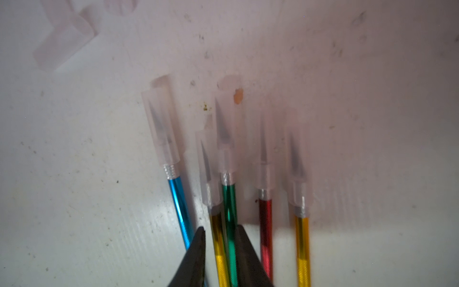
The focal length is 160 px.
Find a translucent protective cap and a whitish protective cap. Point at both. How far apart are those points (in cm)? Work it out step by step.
Translucent protective cap: at (223, 117), depth ≈ 9.5 cm
Whitish protective cap: at (156, 111), depth ≈ 10.0 cm
Offset across the image ≈ 4.2 cm
Depth offset = 10.0 − 9.5 = 0.5 cm
Total distance = √(offset across the image² + depth offset²) = √(4.2² + 0.5²) = 4.2 cm
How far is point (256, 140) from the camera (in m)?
0.093
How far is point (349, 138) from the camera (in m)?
0.087
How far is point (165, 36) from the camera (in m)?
0.091
